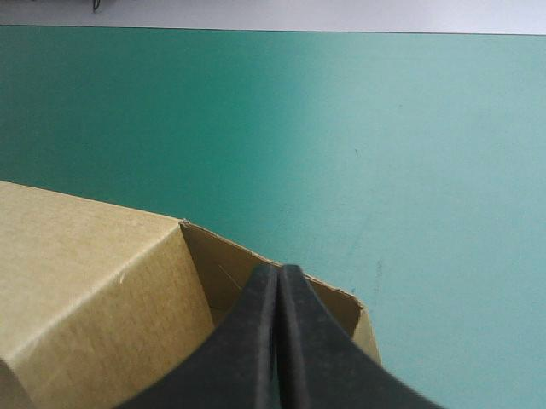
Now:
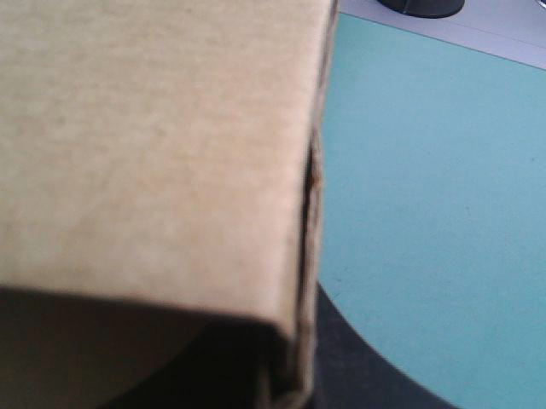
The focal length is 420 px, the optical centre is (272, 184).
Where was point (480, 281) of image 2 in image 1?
[357, 187]
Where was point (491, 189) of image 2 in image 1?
[366, 127]
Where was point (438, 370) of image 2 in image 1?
[332, 241]
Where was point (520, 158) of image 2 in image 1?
[388, 98]
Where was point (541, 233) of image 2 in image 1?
[398, 146]
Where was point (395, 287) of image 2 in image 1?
[307, 204]
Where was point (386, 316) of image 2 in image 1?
[302, 221]
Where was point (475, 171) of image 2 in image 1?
[356, 117]
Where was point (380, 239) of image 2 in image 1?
[297, 180]
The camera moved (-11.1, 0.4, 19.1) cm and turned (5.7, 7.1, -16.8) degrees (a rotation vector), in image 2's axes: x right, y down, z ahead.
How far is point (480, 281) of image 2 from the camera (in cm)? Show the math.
Match in image 1: (357, 187)
Lens distortion: small
With the camera's turn undone = (357, 187) rotated by (-5.7, -7.1, 16.8) degrees = (295, 245)
Shift in x = 295 − 480 = -185 px
Pixels from centre = 295 − 272 = 23 px
Depth = (focal length × move right − pixels from centre × move ahead) / shift = (420 × (-11.1) − 23 × 19.1) / (-185) = (-4662 − 439.3) / (-185) = -5101.3 / (-185) = 27.6 cm
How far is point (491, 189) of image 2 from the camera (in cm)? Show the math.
Match in image 1: (366, 127)
Lens distortion: small
With the camera's turn undone = (366, 127) rotated by (-5.7, -7.1, 16.8) degrees = (319, 191)
Shift in x = 319 − 491 = -172 px
Pixels from centre = 319 − 272 = 47 px
Depth = (focal length × move right − pixels from centre × move ahead) / shift = (420 × (-11.1) − 47 × 19.1) / (-172) = (-4662 − 897.7) / (-172) = -5559.7 / (-172) = 32.3 cm
